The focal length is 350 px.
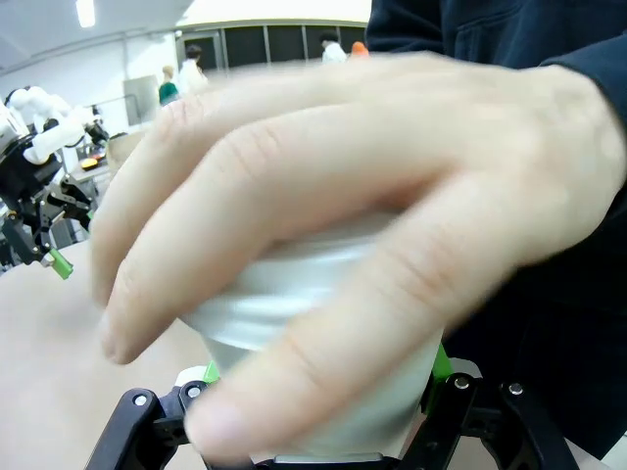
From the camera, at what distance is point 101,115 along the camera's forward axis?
4.96 m

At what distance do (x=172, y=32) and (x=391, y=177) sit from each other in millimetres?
6689

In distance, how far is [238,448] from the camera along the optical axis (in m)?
0.06

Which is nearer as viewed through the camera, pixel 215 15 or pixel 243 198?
pixel 243 198

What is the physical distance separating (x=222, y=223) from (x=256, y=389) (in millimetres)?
32

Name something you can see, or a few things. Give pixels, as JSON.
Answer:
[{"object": "cup", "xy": [377, 411]}]

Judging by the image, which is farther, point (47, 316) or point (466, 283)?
point (47, 316)

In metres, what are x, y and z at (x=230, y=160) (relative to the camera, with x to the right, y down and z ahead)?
(-0.016, -0.016, 0.068)

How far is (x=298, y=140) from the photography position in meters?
0.07

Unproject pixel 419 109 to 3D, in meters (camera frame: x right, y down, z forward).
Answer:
(0.024, -0.030, 0.074)

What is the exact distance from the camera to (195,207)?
69mm

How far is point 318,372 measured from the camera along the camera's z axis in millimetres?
61

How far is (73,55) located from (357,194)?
6.58 metres

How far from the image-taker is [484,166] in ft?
0.23

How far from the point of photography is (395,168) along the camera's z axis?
7.0cm

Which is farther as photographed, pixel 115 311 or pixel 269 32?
pixel 269 32

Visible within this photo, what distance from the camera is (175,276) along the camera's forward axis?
0.229 ft

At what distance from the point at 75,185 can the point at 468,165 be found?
50.8cm
